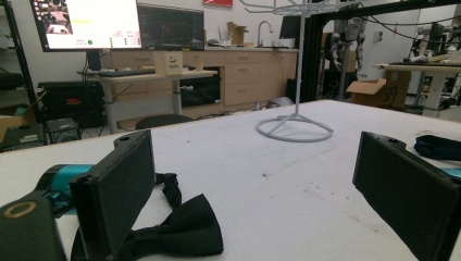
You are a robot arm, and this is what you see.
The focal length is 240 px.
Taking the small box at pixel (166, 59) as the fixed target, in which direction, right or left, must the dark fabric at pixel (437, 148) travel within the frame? left
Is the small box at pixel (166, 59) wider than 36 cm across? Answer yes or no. no
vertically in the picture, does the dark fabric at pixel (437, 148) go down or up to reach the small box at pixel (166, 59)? up
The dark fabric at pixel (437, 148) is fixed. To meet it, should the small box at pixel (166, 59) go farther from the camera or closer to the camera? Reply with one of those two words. closer
